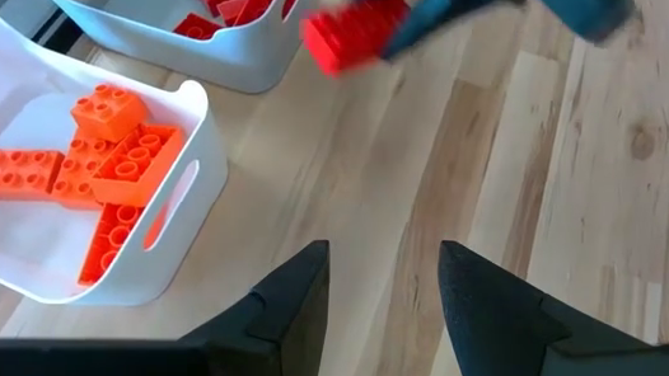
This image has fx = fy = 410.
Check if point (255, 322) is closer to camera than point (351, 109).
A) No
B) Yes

B

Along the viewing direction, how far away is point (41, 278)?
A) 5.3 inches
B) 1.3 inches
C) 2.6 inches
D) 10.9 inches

D

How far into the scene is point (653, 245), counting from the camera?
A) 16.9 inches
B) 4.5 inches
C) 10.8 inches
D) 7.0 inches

C

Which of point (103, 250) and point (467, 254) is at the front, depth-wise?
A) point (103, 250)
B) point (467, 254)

B

